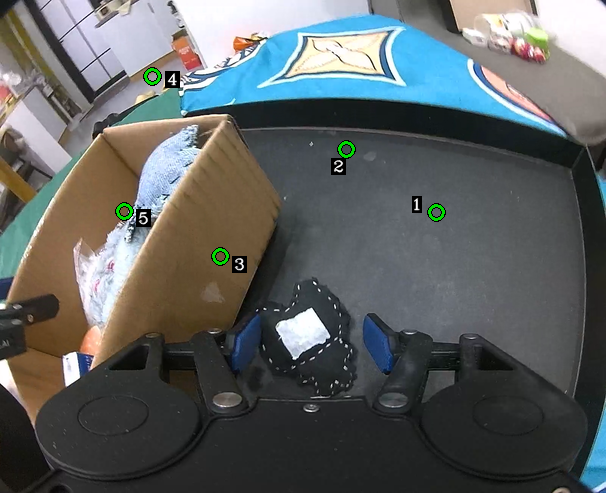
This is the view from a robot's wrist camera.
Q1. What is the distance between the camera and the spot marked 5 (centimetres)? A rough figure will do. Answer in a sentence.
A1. From the viewpoint of this photo, the spot marked 5 is 22 centimeters away.

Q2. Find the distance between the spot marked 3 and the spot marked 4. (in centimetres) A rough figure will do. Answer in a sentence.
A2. The distance separating the spot marked 3 and the spot marked 4 is roughly 251 centimeters.

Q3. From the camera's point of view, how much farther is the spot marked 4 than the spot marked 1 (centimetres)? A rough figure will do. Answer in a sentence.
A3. Seen from the camera, the spot marked 4 lies further off than the spot marked 1 by about 156 centimeters.

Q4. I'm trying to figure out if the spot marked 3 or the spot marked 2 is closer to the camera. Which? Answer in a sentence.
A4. Of the spot marked 3 and the spot marked 2, the shallower in depth is the spot marked 3.

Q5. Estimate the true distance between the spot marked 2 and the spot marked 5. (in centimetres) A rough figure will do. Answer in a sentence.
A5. A straight line from the spot marked 2 to the spot marked 5 would be 21 centimeters long.

